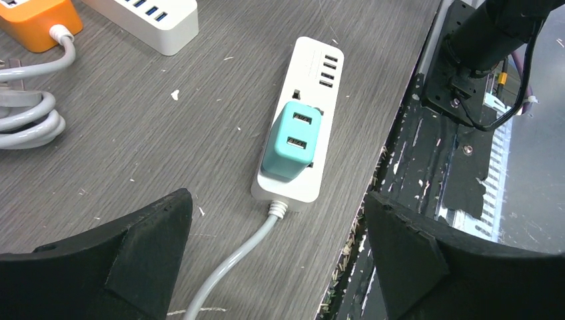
### If a sideways scanning beam hits the orange power strip seen at (34, 20) after the long white power strip seen at (308, 56), is it travelling toward the right or left? Answer in JSON.
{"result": "left"}

### If something is placed just right of the long white power strip seen at (308, 56) in the picture, is it on the side of the long white power strip seen at (308, 56) that faces the orange power strip seen at (34, 20)? Answer in JSON.
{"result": "no"}

